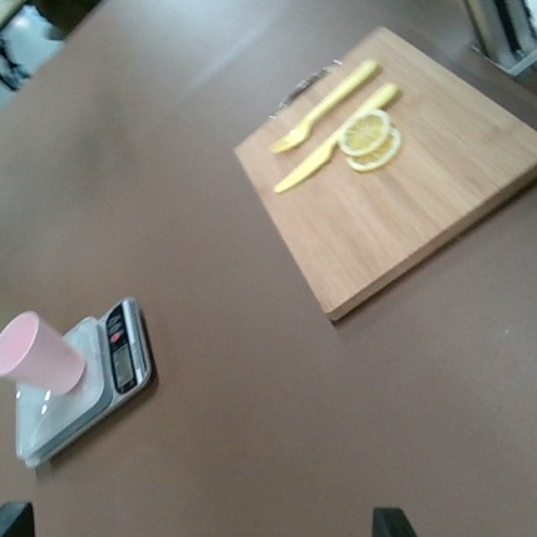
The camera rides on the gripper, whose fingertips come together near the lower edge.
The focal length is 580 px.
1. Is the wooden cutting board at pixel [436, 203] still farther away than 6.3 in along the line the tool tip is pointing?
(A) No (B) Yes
(B) Yes
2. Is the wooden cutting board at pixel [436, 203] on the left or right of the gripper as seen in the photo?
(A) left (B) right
(B) right
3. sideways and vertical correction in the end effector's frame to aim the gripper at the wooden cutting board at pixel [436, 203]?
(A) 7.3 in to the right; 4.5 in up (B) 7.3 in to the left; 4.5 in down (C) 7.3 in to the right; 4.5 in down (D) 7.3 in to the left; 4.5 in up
(A) 7.3 in to the right; 4.5 in up
